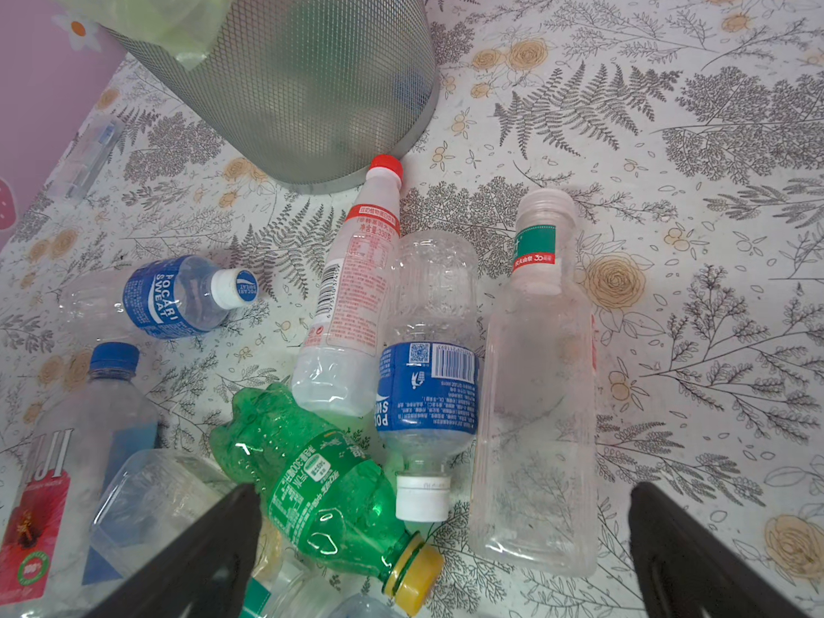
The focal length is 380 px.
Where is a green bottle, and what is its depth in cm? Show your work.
Location: (325, 490)
Endpoints: (232, 402), (427, 596)
Apparent size = √((427 - 232)² + (596 - 402)²) = 275 px
Actual size ≈ 15.7 cm
Distance = focal length × actual size / apparent size = 380 × 15.7 / 275 = 21.7 cm
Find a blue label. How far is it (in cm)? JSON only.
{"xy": [426, 373], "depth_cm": 21.5}
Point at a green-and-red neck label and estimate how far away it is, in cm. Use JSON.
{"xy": [536, 240], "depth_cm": 24.3}
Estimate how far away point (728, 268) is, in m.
0.253
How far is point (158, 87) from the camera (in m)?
0.538
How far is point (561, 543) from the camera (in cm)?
16.8
